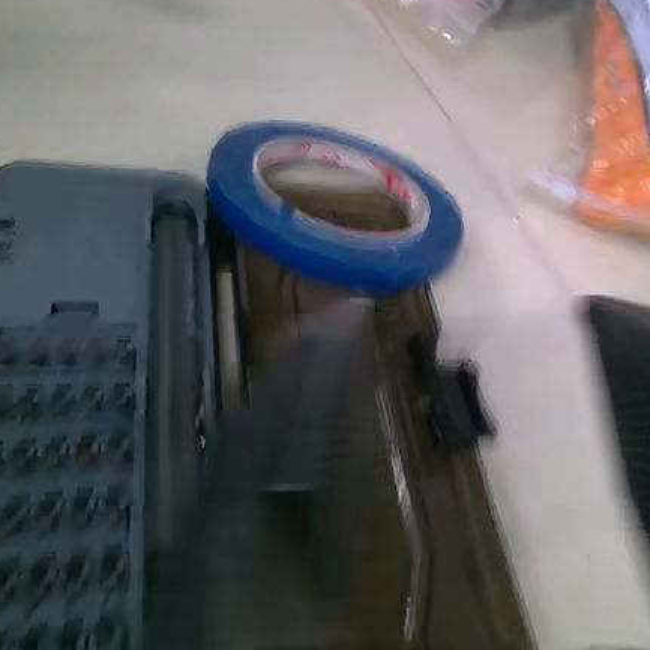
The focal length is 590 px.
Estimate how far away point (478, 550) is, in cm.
20.3
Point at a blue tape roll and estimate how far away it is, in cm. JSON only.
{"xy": [383, 263], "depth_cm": 23.4}
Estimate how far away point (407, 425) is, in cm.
22.1
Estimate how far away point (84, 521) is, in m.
0.16
